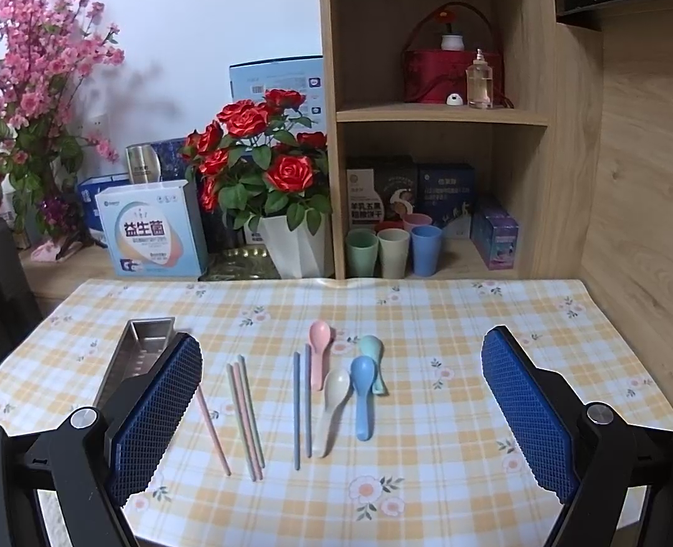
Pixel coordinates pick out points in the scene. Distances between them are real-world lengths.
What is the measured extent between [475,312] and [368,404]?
0.987 ft

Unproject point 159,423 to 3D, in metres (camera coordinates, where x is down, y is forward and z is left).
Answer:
(0.040, 0.087, 0.045)

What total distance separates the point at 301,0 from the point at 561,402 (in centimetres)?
109.8

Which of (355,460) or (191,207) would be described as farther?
(191,207)

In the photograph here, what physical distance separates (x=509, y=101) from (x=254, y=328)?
727 mm

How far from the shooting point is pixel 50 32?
2.366 ft

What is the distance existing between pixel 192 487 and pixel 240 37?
1.057 metres

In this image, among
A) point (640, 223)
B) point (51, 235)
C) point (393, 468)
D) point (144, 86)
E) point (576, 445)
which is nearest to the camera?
point (576, 445)

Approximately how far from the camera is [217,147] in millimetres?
694

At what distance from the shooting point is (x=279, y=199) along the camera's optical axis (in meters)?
0.691

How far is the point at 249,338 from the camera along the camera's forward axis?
2.216 feet

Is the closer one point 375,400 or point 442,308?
point 375,400

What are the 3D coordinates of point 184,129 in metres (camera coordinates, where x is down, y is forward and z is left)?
(-0.431, 1.051, 0.466)

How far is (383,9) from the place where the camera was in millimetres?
820

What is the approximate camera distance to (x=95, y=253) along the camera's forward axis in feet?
3.626

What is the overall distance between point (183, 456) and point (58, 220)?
1.061 metres

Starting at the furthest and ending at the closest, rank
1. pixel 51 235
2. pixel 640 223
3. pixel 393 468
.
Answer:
pixel 51 235 > pixel 640 223 > pixel 393 468

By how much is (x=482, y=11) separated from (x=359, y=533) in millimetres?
1119

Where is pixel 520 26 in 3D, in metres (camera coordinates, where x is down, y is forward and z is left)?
(-0.530, 0.644, -0.407)

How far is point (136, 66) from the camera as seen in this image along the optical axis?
95.5 cm

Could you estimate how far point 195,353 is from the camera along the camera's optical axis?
0.111 metres

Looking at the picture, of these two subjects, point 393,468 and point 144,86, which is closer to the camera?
point 393,468

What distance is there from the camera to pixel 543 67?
0.595m
